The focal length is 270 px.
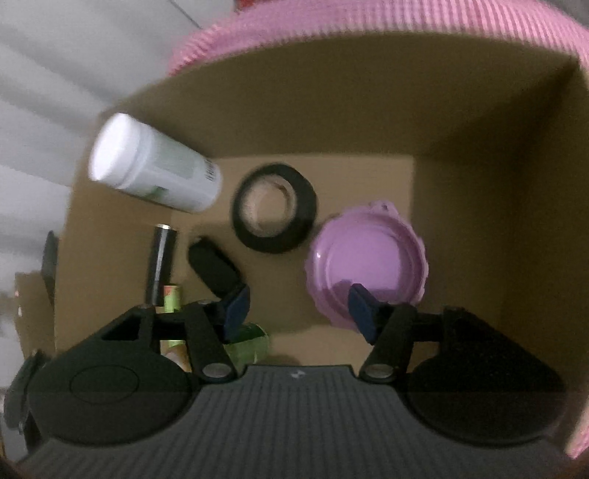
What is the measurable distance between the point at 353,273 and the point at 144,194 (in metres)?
0.153

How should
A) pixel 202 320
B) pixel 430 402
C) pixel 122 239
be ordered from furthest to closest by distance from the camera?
pixel 122 239, pixel 202 320, pixel 430 402

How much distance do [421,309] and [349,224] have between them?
0.072 meters

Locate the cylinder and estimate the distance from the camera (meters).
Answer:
(160,265), 0.225 meters

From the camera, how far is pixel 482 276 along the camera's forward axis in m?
0.146

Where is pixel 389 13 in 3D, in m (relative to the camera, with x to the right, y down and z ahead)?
(0.088, -0.208, 0.195)

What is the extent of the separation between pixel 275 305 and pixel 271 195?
0.082 m

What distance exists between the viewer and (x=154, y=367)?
52 mm

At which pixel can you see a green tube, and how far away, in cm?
[171,299], 22.3 cm

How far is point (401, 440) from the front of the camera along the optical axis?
3.4 cm

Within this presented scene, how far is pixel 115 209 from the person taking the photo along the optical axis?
0.634ft

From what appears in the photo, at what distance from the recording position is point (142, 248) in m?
0.223

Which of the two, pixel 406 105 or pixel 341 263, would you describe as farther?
pixel 341 263

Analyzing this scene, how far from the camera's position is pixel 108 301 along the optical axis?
18.9 cm

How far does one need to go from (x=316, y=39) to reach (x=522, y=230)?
0.152 metres

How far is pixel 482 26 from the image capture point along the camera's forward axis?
0.156 meters

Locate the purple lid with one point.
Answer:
[368,254]

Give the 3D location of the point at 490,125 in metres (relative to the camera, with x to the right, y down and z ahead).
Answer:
(0.104, -0.056, 0.115)

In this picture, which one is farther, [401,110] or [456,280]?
[456,280]

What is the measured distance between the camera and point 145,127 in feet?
0.519
